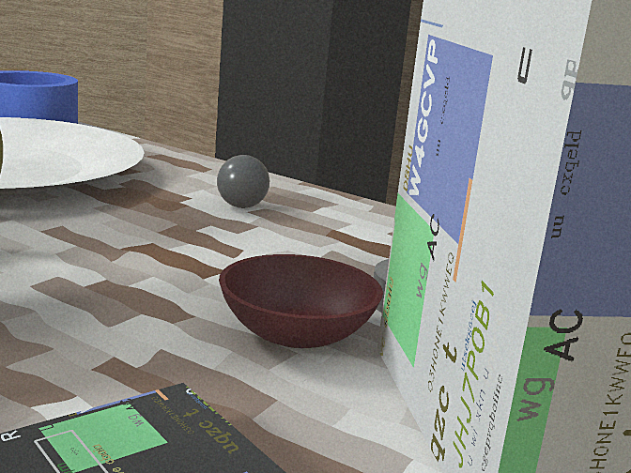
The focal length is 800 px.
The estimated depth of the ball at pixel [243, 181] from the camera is 58.2 cm.
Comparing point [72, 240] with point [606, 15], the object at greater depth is point [72, 240].
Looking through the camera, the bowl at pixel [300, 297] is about 43.7 cm away.
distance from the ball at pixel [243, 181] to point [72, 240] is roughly 13.5 cm
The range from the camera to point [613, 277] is 24.4 cm.
